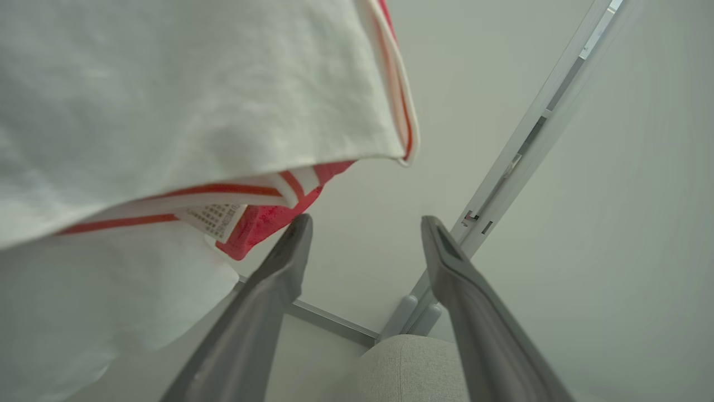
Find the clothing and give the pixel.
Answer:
(167, 84)

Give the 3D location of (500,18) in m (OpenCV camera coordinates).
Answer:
(0.266, -0.377, 0.493)

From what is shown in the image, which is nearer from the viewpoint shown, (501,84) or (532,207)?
(501,84)

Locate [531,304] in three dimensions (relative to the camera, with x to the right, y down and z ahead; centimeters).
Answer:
(46.0, 22.1, 71.0)

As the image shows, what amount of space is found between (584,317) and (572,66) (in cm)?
61.9

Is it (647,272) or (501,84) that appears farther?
(647,272)

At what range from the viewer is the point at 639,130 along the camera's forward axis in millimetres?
528

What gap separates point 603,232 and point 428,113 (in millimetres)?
497

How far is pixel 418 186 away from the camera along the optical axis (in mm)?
633

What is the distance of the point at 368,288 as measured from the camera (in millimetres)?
744

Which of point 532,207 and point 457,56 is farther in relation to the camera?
point 532,207

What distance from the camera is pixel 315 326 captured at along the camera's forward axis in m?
0.830

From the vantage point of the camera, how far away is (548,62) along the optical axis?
0.513 meters

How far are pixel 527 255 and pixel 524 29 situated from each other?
1.596 ft

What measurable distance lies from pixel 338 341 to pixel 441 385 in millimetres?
506

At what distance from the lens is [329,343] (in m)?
0.802

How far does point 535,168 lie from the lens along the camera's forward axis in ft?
1.934

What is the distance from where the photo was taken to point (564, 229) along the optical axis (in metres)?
0.628
